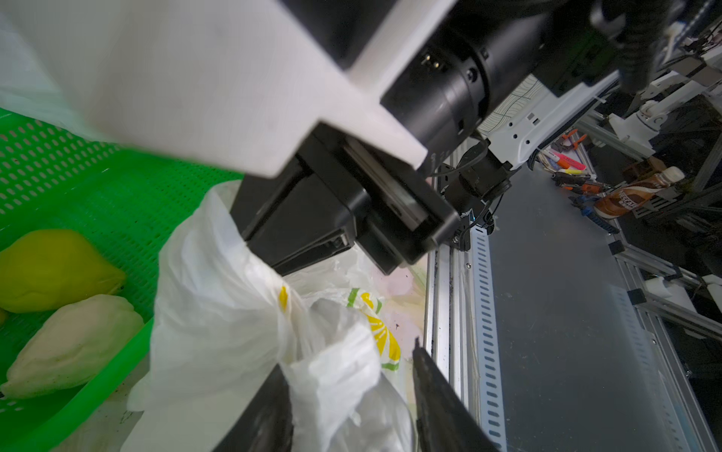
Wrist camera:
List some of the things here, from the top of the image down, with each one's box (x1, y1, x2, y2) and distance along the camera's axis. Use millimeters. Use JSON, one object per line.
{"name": "brown plastic bottle", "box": [593, 166, 685, 219], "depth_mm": 660}
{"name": "white vegetable", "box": [0, 295, 144, 399], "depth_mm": 209}

